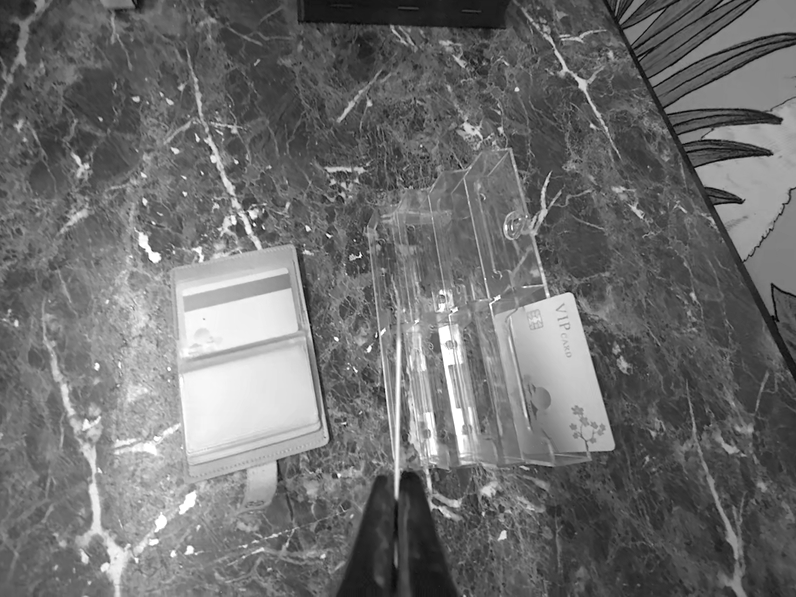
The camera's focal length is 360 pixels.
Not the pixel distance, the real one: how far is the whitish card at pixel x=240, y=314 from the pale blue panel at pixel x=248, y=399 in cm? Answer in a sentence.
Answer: The distance of the whitish card at pixel x=240, y=314 from the pale blue panel at pixel x=248, y=399 is about 6.4 centimeters.
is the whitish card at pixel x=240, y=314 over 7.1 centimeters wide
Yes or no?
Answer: No
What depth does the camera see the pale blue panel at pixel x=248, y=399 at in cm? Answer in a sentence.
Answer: The z-distance from the camera to the pale blue panel at pixel x=248, y=399 is 27.4 centimeters.
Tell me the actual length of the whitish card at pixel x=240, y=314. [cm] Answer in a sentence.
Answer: At its longest, the whitish card at pixel x=240, y=314 measures roughly 9.0 centimeters.
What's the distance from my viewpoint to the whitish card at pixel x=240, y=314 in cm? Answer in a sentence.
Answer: The range from the camera to the whitish card at pixel x=240, y=314 is 29.8 centimeters.
